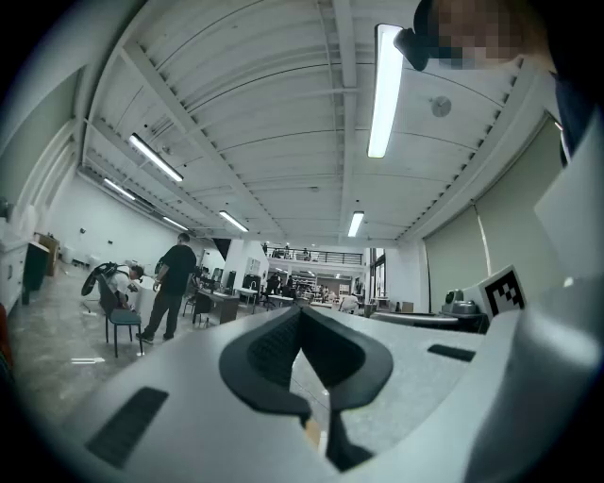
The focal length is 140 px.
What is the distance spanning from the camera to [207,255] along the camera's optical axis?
5079 millimetres

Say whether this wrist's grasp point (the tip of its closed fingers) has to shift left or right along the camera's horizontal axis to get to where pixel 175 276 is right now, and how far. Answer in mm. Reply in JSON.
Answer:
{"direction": "left", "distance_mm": 1692}

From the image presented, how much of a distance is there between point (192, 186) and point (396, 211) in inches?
182.83

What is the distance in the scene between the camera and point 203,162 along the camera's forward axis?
203.6 cm

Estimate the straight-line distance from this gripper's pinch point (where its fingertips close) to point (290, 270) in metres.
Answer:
4.644

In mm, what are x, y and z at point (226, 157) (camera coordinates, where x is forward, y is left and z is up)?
(1927, 1185, 1305)

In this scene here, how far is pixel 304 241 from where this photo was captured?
14.908ft

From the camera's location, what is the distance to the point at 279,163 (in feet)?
6.631

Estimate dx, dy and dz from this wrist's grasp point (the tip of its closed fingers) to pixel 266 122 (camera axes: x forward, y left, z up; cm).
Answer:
(127.5, 41.3, 144.3)

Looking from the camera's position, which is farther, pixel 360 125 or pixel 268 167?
pixel 268 167

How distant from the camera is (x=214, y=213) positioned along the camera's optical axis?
13.142ft

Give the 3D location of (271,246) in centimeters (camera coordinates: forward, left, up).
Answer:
(485.1, 101.9, -26.4)

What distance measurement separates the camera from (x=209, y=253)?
16.964 feet

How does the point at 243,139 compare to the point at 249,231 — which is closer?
the point at 243,139

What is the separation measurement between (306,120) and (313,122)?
0.288ft

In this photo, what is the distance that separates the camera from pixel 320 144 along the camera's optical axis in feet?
5.331

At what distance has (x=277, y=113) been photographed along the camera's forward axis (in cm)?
127.7

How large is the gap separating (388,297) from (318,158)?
183.39 inches

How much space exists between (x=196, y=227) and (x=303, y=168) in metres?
4.530

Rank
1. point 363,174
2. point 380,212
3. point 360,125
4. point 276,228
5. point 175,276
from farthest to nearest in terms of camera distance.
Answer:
point 276,228, point 380,212, point 363,174, point 175,276, point 360,125

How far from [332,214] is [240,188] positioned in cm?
208.8

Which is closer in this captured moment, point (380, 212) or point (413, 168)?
point (413, 168)

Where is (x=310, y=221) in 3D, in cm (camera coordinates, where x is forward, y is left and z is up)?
(377.5, -27.1, 47.9)

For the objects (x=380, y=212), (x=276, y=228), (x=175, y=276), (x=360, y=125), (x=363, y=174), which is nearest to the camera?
(x=360, y=125)

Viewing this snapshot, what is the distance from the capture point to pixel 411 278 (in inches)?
122.67

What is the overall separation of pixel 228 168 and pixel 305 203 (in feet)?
5.356

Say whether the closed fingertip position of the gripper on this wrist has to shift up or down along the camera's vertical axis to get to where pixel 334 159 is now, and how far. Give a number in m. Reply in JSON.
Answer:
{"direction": "up", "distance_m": 1.169}
